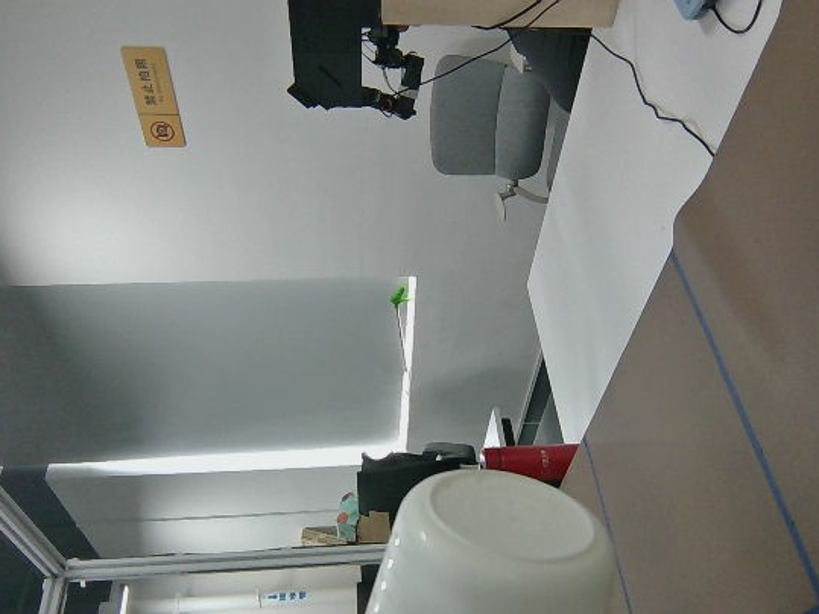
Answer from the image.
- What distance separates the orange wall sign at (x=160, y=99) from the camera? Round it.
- From the viewpoint of this photo, the orange wall sign at (x=160, y=99) is 260 centimetres away.
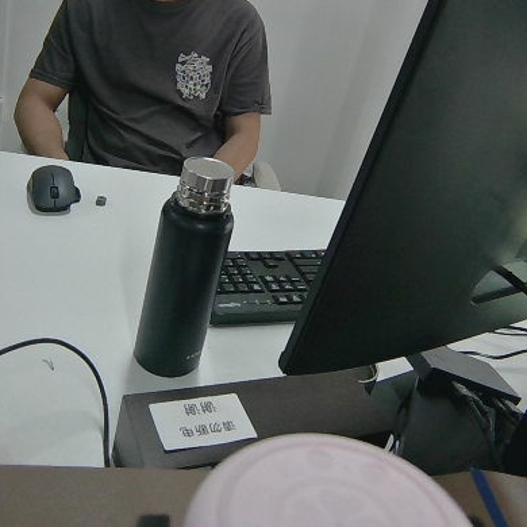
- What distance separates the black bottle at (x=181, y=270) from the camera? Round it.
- From the viewpoint of this photo, the black bottle at (x=181, y=270) is 59 centimetres away.
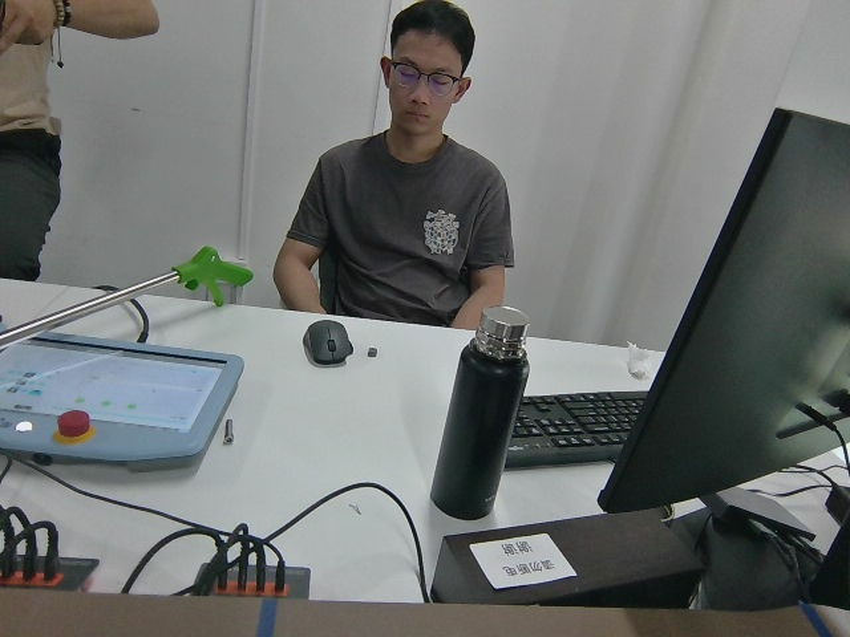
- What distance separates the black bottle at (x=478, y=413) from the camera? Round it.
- From the viewpoint of this photo, the black bottle at (x=478, y=413) is 60 centimetres away.
